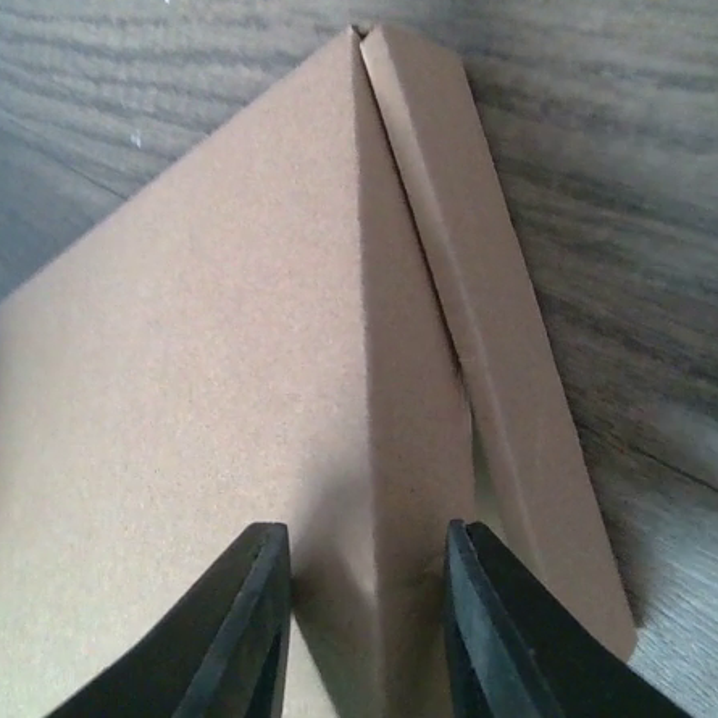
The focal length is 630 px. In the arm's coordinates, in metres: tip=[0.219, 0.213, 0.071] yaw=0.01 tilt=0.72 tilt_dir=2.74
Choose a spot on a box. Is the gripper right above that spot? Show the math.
Box: pixel (233, 359)
Spot straight below the gripper: (367, 558)
Error right in the image: about -0.040 m
Error up in the image: about 0.024 m
Image right, in the arm's axes = (cos(yaw), sin(yaw)) = (cos(0.01), sin(0.01)) = (1.000, 0.010)
Image up, in the arm's axes = (-sin(yaw), cos(yaw)) = (-0.010, 1.000)
Move = error right * image right + error up * image up = -0.040 * (1.000, 0.010) + 0.024 * (-0.010, 1.000) = (-0.040, 0.024) m
Target = tip + move = (0.219, 0.213) + (-0.040, 0.024) = (0.179, 0.237) m
Length of the move = sqrt((-0.040)^2 + 0.024^2) = 0.047 m
Lined up (within 0.02 m)? 0.047 >= 0.02, so no
